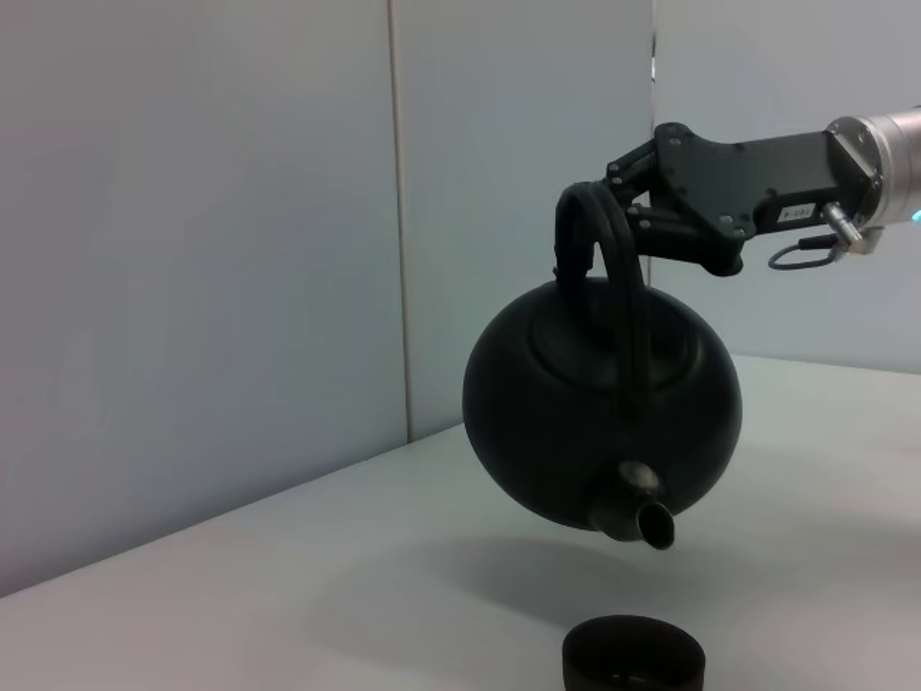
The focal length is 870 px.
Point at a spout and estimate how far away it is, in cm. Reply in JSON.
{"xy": [654, 518], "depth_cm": 31.0}
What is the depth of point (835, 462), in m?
0.581
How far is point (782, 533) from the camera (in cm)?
47.8
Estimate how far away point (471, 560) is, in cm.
46.2
